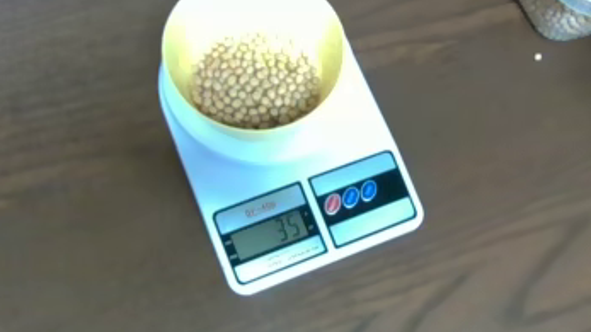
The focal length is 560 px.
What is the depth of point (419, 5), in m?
0.475
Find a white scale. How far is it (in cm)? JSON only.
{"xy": [297, 211], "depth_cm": 39.7}
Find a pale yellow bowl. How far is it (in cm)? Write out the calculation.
Pixel: (247, 0)
Edge pixels: (174, 10), (328, 93)
Size in the image = √((328 - 174)² + (93 - 10)²) = 175 px
Real size ≈ 11.4 cm
Distance = focal length · real size / size in the image = 560 · 11.4 / 175 = 36.5 cm
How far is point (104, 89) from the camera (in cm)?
42.6
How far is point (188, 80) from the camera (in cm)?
37.5
